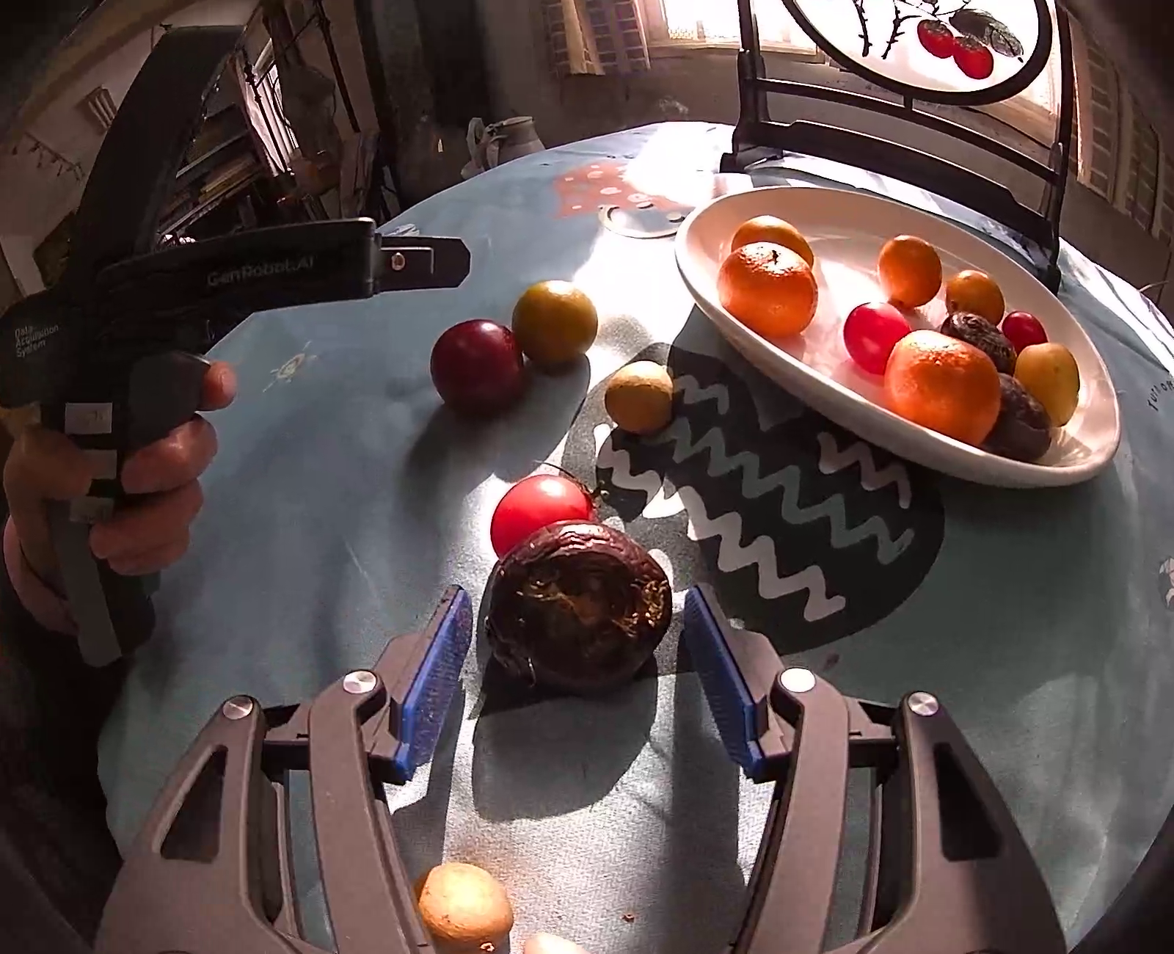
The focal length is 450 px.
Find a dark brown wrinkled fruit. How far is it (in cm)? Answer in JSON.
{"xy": [580, 604], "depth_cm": 10.1}
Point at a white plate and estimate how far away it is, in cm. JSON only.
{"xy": [845, 227], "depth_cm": 23.2}
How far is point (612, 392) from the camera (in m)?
0.160
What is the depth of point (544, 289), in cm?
18.3
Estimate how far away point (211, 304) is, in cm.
7.6
